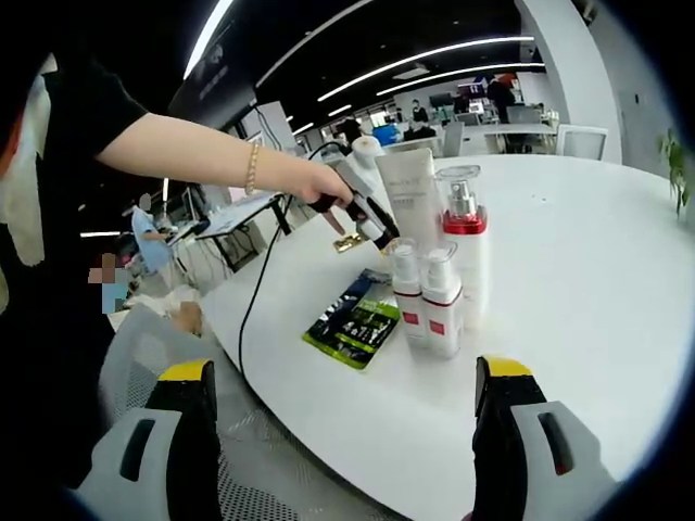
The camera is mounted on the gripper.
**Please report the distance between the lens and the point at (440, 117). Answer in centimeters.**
418.6

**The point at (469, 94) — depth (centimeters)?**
334.0

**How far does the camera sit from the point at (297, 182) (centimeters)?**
31.9

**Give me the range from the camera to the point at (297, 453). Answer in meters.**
0.181

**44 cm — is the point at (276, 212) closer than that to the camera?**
no

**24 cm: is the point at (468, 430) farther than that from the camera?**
no

